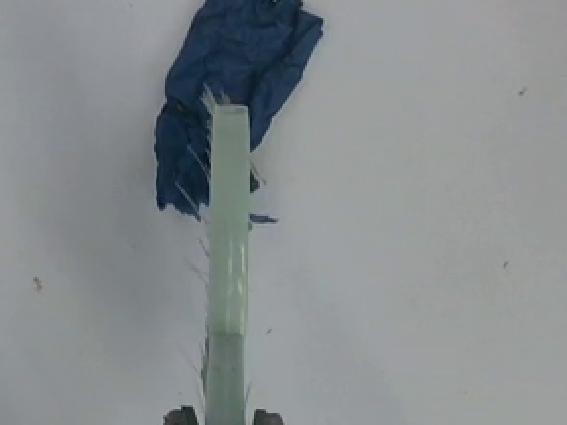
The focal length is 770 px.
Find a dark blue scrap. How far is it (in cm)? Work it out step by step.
Location: (247, 50)
Edge pixels: (158, 199), (275, 1)
Size in pixels = √((275 − 158)² + (199 − 1)²) = 230 px
Actual size ≈ 10.4 cm
Depth = focal length × actual size ÷ size in pixels = 770 × 10.4 ÷ 230 = 34.8 cm
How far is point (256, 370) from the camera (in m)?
0.386
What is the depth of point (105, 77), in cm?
38.6
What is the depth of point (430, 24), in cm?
32.6
